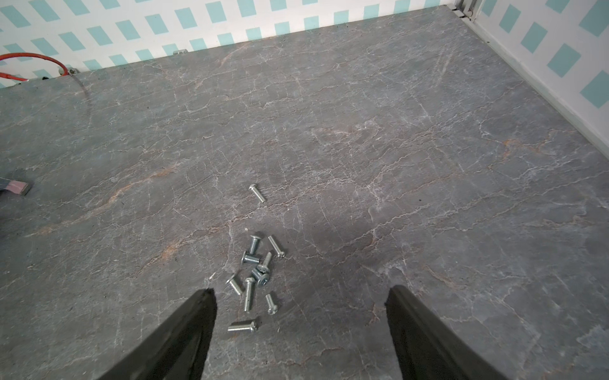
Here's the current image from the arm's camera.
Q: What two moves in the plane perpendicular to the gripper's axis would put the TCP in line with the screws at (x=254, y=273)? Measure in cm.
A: left 4.0 cm and down 5.8 cm
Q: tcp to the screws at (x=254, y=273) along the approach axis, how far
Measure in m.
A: 0.069 m
